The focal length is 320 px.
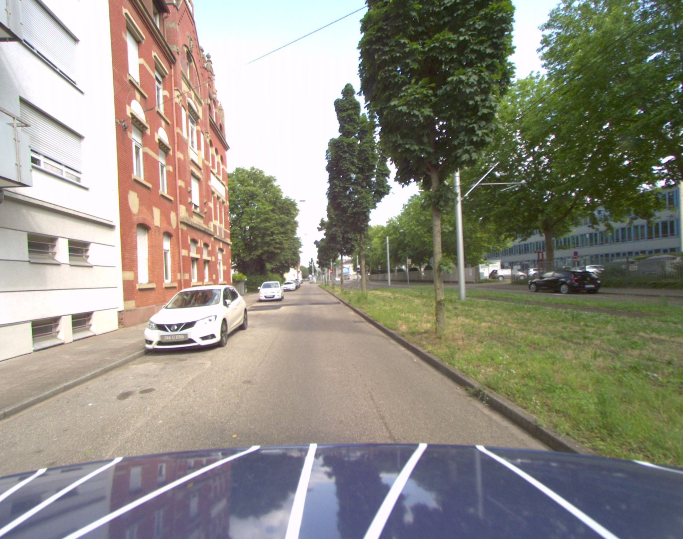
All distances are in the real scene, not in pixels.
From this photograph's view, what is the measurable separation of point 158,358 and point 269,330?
13.4 feet

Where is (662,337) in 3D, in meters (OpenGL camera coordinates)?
(6.47, -1.41, -7.18)

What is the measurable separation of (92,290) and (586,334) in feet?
42.5

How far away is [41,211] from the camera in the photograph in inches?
286

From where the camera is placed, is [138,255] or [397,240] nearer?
[138,255]

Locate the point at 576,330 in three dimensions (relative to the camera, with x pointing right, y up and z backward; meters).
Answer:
(5.72, -1.52, -8.51)

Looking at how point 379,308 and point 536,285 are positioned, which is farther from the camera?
point 536,285

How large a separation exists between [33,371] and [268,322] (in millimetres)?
7611

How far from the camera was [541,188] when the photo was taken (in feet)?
86.8

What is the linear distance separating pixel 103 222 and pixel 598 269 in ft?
95.6

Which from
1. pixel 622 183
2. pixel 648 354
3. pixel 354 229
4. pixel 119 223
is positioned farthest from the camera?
pixel 622 183

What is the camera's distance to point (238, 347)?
8174mm

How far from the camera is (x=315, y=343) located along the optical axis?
8339 mm

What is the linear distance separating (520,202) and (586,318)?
2191 centimetres

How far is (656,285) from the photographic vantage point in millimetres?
20027

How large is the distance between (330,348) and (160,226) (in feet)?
34.4

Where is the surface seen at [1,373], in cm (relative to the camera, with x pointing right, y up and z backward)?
(-664, -203, -566)

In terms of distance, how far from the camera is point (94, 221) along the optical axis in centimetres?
930

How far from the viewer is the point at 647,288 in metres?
20.3

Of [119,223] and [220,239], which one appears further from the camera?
[220,239]

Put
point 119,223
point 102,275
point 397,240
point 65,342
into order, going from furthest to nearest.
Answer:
1. point 397,240
2. point 119,223
3. point 102,275
4. point 65,342

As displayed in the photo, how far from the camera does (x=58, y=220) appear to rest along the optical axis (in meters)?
7.88

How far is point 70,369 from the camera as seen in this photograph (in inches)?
236
